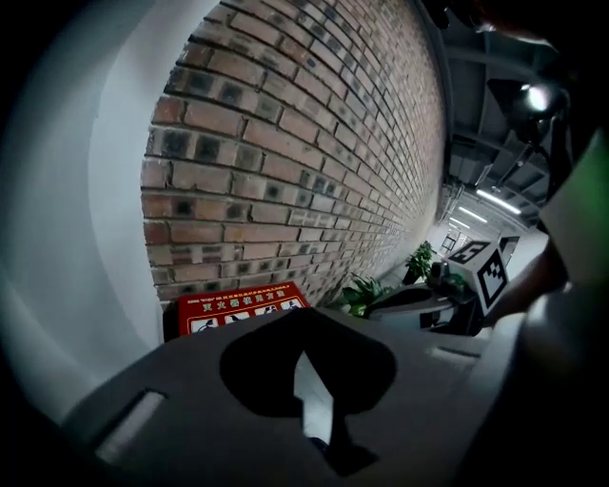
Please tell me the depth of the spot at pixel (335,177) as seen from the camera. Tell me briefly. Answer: From the lens, the spot at pixel (335,177) is about 465 mm away.
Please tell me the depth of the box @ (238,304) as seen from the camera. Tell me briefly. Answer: From the lens, the box @ (238,304) is about 350 mm away.
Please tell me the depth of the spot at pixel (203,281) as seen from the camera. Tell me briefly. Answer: From the lens, the spot at pixel (203,281) is about 345 mm away.
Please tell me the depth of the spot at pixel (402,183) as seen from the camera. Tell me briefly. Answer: From the lens, the spot at pixel (402,183) is about 897 mm away.
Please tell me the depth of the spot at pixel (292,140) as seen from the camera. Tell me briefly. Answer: From the lens, the spot at pixel (292,140) is about 315 mm away.
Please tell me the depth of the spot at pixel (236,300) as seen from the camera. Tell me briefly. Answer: From the lens, the spot at pixel (236,300) is about 359 mm away.
